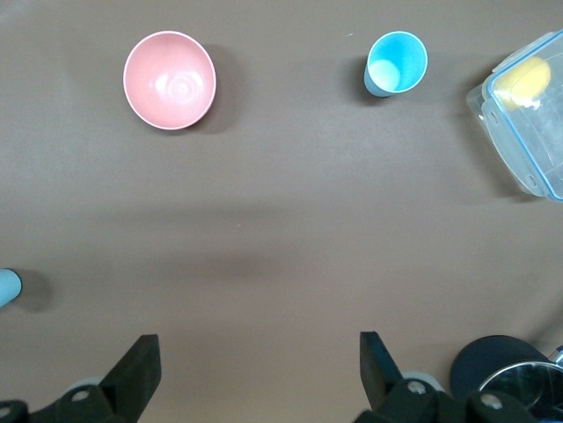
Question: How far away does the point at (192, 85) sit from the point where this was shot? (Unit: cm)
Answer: It's roughly 52cm from the lens.

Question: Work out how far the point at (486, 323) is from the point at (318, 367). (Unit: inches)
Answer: My estimate is 11in.

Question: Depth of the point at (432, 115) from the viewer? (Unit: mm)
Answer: It's 518mm away.

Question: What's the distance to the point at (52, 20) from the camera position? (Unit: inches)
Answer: Somewhere near 21in.

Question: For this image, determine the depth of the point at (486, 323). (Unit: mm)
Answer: 559mm from the camera.

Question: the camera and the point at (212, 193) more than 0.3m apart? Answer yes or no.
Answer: Yes.

